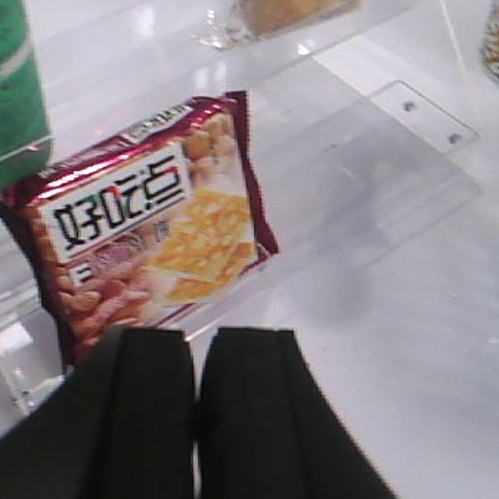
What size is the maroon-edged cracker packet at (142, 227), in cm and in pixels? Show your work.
Physical size: about 13.6 cm
Opposite edges: (36, 276), (254, 176)
Size in pixels = sqrt((254 - 36)^2 + (276 - 176)^2) = 240 px
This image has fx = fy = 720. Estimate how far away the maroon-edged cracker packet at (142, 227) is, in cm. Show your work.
Distance = focal length * physical size / size in pixels = 720 * 13.6 / 240 = 40.8 cm
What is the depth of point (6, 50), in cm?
32.5
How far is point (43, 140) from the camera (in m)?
0.37
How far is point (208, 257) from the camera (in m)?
0.42
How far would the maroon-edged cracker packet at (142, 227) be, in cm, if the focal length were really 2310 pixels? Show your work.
Distance = focal length * physical size / size in pixels = 2310 * 13.6 / 240 = 130.9 cm
